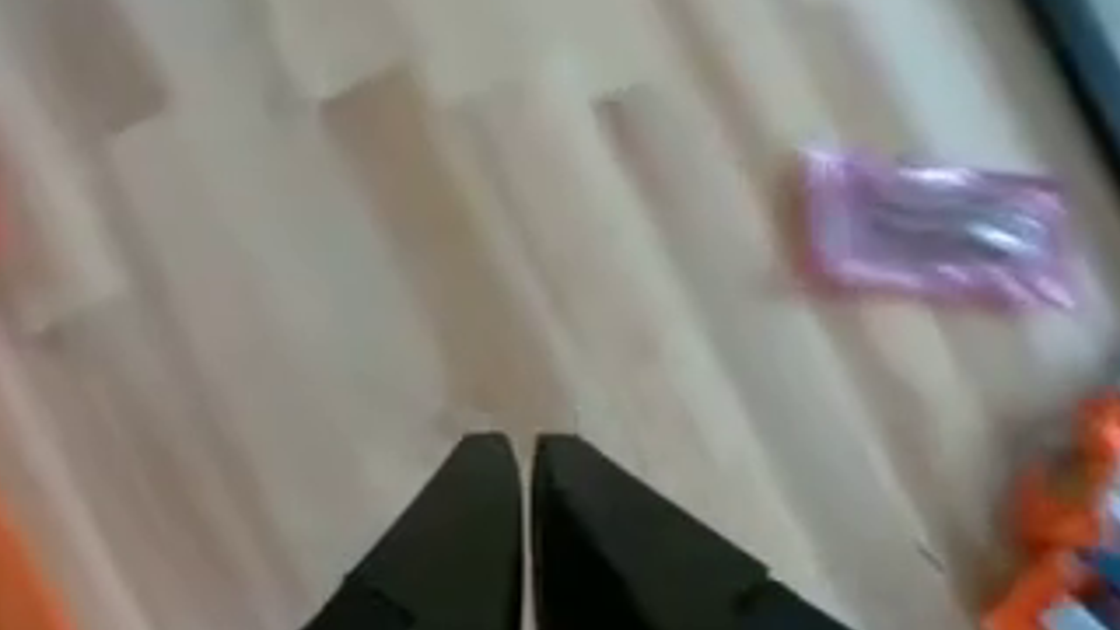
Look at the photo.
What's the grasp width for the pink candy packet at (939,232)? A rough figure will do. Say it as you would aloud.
five centimetres
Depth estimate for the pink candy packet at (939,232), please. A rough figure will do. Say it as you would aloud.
forty-four centimetres
